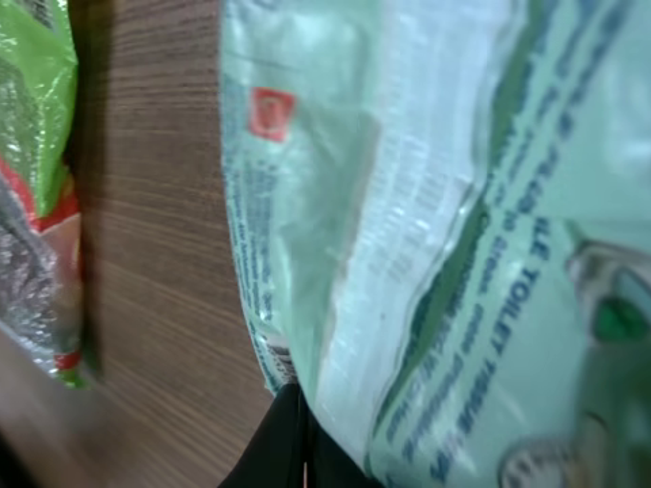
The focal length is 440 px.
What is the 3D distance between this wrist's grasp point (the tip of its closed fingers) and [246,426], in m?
0.05

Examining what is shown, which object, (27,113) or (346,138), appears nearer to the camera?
(346,138)

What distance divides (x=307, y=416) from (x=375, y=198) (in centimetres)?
4.1

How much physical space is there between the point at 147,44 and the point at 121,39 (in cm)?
1.3

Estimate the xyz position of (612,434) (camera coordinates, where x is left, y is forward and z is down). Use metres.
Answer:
(-0.040, 0.062, 0.026)

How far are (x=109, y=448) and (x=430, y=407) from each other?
21.7cm

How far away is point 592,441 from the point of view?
63 millimetres

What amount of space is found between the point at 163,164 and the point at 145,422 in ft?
0.39

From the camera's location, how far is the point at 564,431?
6.3cm

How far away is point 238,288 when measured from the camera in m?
0.12

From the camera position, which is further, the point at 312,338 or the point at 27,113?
the point at 27,113

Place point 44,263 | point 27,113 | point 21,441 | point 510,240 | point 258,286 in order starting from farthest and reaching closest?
point 21,441 → point 44,263 → point 27,113 → point 258,286 → point 510,240

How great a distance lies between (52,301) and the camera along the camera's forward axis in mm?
172

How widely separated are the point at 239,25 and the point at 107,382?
174 mm

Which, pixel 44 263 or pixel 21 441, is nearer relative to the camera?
pixel 44 263

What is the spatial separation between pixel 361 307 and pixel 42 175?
0.12m

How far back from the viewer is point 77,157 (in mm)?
150

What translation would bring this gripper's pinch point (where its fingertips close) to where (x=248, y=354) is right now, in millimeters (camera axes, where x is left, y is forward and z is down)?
(17, 26, -4)

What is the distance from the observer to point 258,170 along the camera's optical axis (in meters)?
0.09

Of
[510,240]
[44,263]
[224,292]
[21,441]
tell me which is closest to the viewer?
[510,240]

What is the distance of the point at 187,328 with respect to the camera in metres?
0.14

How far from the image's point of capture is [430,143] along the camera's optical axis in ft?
0.22

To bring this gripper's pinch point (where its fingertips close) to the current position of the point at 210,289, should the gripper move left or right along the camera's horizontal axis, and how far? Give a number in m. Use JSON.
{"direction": "left", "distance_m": 0.029}

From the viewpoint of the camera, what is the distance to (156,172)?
0.404ft

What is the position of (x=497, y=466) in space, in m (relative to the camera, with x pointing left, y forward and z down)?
(-0.026, 0.067, 0.034)

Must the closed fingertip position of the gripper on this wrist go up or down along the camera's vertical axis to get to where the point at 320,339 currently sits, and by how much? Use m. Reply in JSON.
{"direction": "up", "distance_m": 0.017}

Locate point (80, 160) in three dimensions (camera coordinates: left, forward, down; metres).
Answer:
(0.086, 0.150, -0.029)
